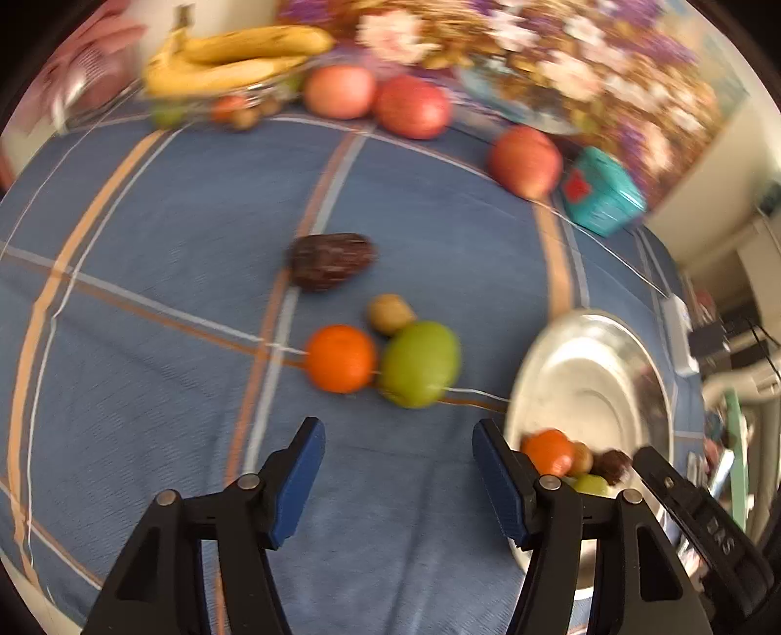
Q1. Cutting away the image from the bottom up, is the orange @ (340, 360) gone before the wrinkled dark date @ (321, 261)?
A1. Yes

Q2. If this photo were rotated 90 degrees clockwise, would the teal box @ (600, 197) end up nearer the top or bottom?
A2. Bottom

